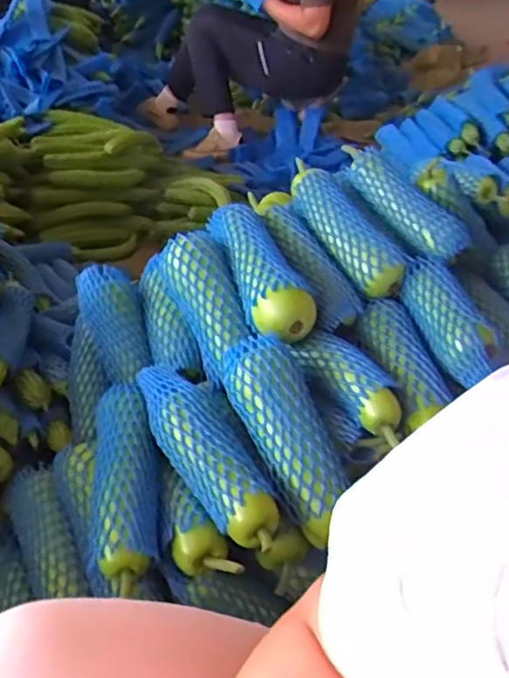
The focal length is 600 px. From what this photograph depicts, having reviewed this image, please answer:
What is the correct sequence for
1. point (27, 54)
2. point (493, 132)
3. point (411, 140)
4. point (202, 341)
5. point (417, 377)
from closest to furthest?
point (417, 377) < point (202, 341) < point (493, 132) < point (411, 140) < point (27, 54)

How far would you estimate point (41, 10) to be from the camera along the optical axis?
5.939ft

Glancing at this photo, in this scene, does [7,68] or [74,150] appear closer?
[74,150]

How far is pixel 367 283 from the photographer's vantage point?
0.809 meters

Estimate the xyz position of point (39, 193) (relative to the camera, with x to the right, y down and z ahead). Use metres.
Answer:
(-0.536, -0.364, 1.490)

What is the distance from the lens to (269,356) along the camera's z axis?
680 mm

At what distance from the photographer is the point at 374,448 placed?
69.4 cm

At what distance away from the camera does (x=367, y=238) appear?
0.817 metres

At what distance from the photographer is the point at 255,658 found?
1.161 ft

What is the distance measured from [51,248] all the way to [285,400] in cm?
83.4

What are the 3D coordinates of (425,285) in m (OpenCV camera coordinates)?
(0.222, -0.069, 0.788)

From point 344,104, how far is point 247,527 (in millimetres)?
2060

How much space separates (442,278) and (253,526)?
411 millimetres

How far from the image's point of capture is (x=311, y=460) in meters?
0.643

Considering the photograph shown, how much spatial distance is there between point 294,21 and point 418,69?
107.0cm

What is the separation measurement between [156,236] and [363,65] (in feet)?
4.508

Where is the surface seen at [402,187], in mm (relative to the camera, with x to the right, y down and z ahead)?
(212, -219, 872)

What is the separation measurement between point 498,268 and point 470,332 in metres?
0.223

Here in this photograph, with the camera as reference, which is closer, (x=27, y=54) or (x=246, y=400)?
(x=246, y=400)

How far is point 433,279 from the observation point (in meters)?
0.793

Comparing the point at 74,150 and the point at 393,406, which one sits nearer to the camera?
the point at 393,406

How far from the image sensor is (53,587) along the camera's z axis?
2.172 ft

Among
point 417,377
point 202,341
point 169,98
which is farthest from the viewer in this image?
point 169,98
